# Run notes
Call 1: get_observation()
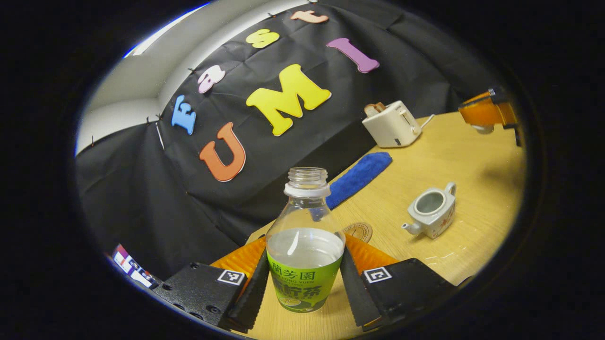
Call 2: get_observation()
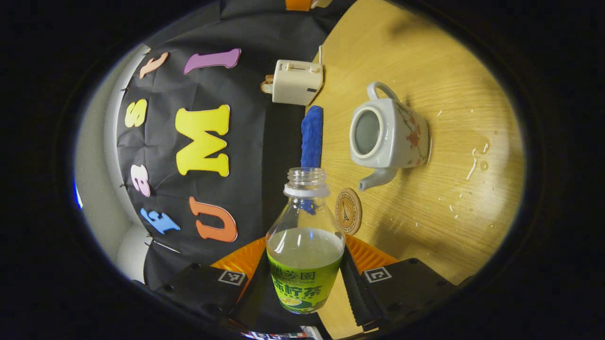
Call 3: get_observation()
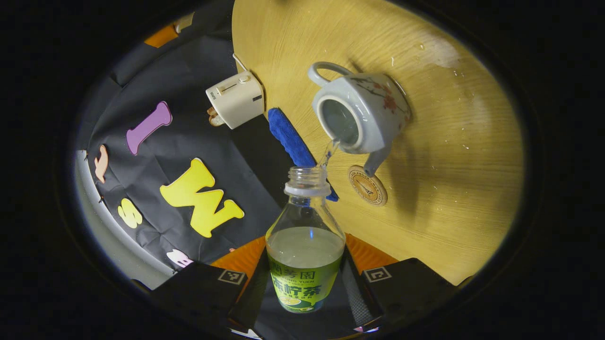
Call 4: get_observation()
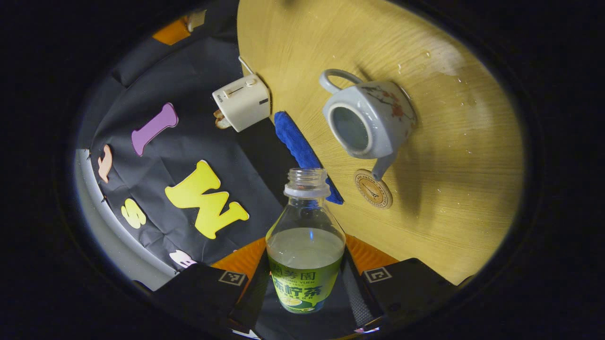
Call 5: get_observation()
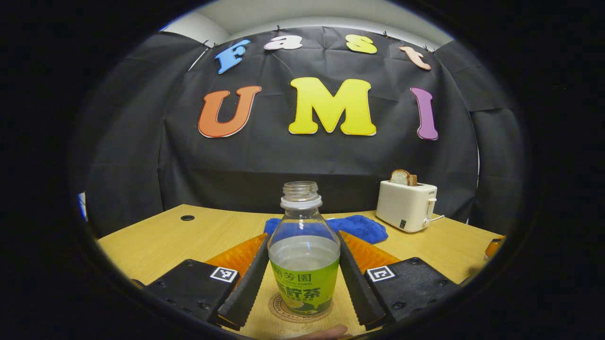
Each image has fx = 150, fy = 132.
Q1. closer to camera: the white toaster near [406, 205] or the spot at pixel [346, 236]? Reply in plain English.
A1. That's the spot at pixel [346, 236].

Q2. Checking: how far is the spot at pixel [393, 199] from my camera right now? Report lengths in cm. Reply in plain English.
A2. Roughly 39.0cm.

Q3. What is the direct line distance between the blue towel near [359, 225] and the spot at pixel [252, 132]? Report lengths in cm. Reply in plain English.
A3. It comes to 48.0cm.

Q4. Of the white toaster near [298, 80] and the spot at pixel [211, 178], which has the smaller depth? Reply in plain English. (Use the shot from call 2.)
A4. It's the white toaster near [298, 80].

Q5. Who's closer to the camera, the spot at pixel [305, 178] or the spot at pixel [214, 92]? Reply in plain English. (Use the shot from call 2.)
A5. Should be the spot at pixel [305, 178].

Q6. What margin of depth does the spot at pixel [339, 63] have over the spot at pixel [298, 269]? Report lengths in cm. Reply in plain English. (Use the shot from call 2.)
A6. Just about 18.3cm.

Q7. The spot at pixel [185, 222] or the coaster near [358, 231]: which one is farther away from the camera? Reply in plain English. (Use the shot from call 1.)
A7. The spot at pixel [185, 222] is further.

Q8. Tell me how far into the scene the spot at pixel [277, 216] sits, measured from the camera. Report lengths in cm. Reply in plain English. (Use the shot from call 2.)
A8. The camera is 62.2cm from the spot at pixel [277, 216].

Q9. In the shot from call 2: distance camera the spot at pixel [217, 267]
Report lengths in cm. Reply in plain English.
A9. About 6.3cm from the camera.

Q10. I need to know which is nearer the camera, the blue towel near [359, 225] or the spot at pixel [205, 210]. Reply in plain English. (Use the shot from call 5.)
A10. The blue towel near [359, 225] is closer.

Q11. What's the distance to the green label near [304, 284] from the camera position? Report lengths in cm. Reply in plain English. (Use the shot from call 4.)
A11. It's 7.9cm away.

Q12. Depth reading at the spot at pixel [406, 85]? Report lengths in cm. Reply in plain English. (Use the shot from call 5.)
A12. It's roughly 47.9cm from the lens.

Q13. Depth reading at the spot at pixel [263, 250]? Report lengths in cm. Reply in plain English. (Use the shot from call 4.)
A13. It's about 10.3cm away.

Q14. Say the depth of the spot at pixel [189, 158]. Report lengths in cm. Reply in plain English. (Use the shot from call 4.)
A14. Roughly 46.8cm from the viewpoint.

